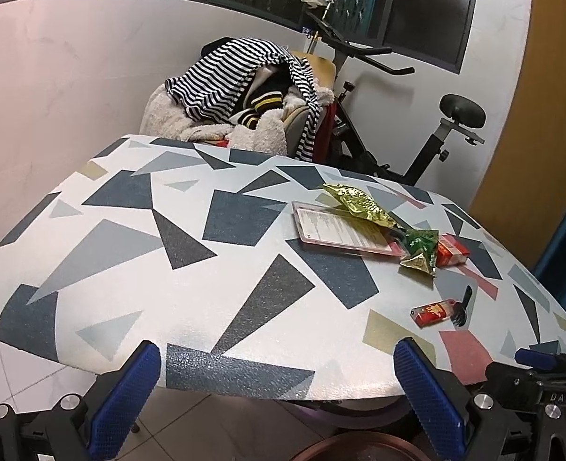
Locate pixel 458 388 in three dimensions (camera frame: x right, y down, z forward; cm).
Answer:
(5.7, 4.8, 7.0)

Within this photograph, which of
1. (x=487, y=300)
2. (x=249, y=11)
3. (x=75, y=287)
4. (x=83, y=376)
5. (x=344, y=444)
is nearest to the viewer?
(x=75, y=287)

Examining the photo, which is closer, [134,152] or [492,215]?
[134,152]

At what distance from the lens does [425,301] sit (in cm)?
32.2

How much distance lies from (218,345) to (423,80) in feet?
4.990

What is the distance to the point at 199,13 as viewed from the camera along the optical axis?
0.944 metres

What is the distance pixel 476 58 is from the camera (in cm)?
98.5

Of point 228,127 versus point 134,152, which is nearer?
point 134,152

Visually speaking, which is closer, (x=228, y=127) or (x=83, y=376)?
(x=83, y=376)

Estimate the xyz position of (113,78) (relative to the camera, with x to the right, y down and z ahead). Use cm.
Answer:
(-61.9, -58.2, 83.6)

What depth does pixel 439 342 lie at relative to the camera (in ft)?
0.869

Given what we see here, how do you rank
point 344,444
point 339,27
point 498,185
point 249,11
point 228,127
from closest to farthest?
point 344,444 < point 498,185 < point 228,127 < point 249,11 < point 339,27

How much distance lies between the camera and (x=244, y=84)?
0.874 metres

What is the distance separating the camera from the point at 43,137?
722 millimetres

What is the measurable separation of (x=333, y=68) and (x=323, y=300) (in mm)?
1108

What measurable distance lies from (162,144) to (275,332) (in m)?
0.550

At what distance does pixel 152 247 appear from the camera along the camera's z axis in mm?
303

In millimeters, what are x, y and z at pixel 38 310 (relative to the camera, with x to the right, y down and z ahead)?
(-224, 67, 187)

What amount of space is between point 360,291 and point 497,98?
1352 mm

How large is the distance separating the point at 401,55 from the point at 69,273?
1.622m

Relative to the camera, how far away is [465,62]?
103.4cm

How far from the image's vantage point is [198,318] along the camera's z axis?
23.6 centimetres

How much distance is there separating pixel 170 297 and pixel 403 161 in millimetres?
1431
